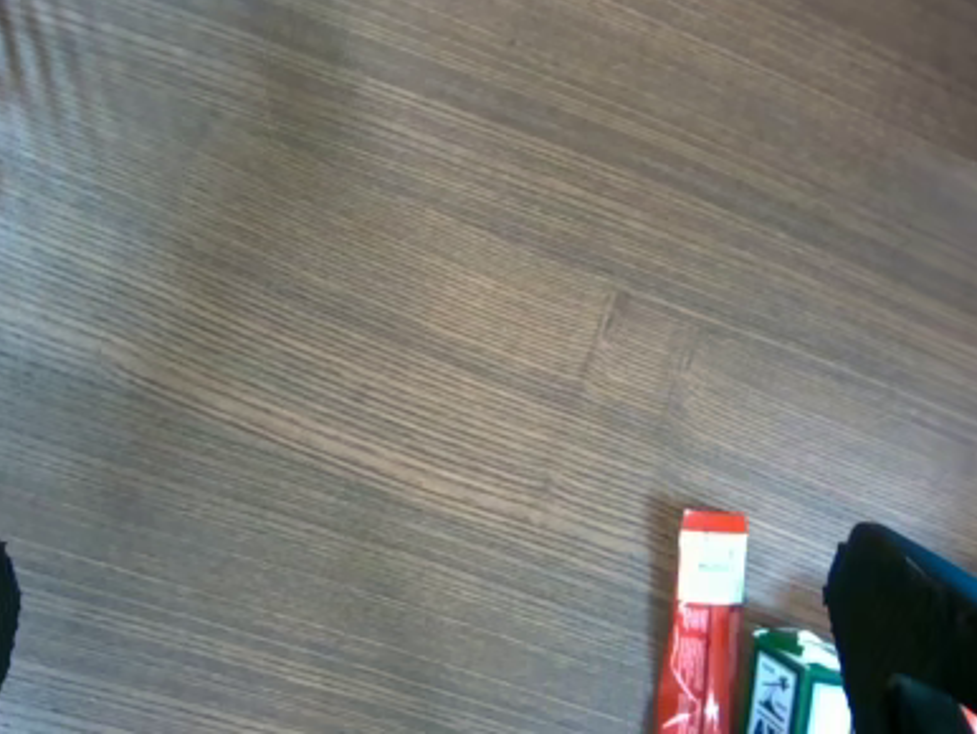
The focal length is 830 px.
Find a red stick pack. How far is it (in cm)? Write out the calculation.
Location: (704, 644)
Edges: (675, 621), (738, 626)
Span in pixels = sqrt((738 - 675)**2 + (626 - 621)**2) = 63 px
Actual span ~ 2.4 cm
Distance from the camera = focal length * actual span / span in pixels = 830 * 2.4 / 63 = 31.6 cm
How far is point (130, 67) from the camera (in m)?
0.296
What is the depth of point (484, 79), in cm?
32.0
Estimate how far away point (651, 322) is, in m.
0.319
